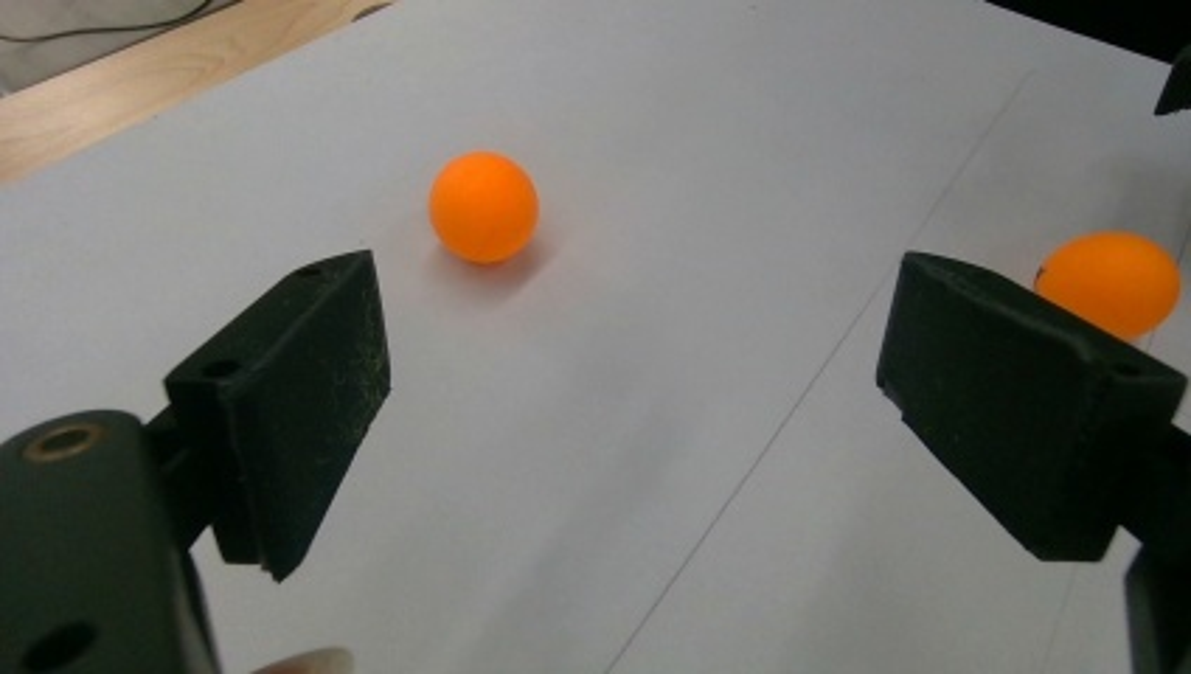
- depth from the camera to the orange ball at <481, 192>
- About 20.8 cm
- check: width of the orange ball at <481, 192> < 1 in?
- No
